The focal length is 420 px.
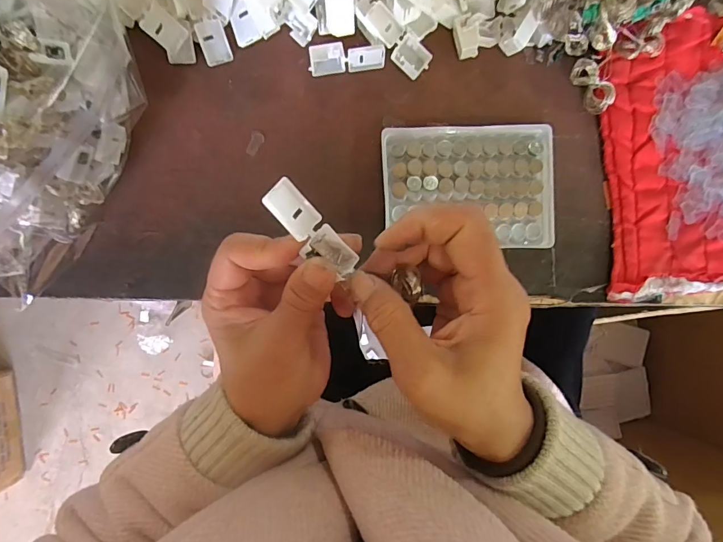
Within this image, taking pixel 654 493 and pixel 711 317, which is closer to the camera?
pixel 654 493

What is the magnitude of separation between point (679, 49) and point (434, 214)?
296mm

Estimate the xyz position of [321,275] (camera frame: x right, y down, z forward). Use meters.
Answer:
(-0.020, 0.003, 0.202)

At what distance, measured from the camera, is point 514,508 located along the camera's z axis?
0.210 meters

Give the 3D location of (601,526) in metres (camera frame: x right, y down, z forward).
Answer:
(0.136, 0.145, 0.230)

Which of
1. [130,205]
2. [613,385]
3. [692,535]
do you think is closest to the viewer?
[692,535]

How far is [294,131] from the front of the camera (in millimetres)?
330

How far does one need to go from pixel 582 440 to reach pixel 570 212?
17.7cm

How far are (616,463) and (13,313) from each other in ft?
4.147

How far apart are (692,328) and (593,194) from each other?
74.0cm

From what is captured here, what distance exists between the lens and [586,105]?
1.110 feet

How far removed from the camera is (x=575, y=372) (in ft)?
1.561

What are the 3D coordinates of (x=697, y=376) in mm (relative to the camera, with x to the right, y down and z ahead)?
(682, 216, 849)

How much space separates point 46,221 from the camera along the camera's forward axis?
0.305 metres

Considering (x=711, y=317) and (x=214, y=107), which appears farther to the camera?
(x=711, y=317)

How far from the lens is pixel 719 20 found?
1.107ft

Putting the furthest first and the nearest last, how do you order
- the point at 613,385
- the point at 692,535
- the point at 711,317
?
the point at 613,385, the point at 711,317, the point at 692,535

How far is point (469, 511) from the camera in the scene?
194 mm

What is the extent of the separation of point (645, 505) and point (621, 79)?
302 mm

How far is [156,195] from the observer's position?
1.065 ft

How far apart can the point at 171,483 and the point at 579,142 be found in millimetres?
378

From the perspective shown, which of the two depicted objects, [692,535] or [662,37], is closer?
[692,535]

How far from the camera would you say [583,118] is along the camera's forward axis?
33.8 cm
